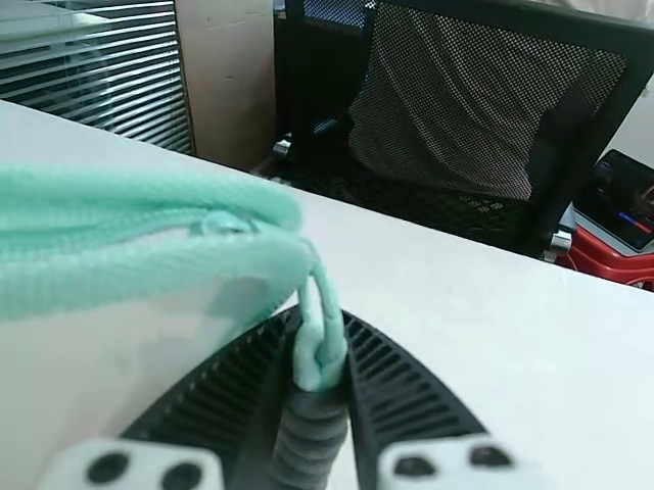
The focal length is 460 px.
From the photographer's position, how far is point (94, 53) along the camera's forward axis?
880mm

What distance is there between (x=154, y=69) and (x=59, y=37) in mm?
232

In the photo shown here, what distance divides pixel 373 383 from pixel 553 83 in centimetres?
66.3

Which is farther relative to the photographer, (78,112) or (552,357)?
(78,112)

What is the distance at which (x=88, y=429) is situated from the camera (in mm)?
242

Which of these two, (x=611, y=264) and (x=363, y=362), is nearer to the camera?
(x=363, y=362)

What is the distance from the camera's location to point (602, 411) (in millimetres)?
322

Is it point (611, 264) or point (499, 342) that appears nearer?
point (499, 342)

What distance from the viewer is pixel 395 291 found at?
15.07 inches

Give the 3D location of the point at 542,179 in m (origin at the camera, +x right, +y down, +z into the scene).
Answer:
(0.341, -0.091, 0.719)

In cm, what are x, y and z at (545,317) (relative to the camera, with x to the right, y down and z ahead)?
(18.7, 6.7, 39.0)

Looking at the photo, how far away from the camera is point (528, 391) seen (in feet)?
1.06

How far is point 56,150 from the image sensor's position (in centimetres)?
46.1

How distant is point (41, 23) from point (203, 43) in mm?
378

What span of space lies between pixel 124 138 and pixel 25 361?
0.979 feet

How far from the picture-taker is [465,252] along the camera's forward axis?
1.455ft

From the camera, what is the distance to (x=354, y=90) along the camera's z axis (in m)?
0.76

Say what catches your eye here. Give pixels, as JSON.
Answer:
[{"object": "mesh office chair", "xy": [481, 113]}]
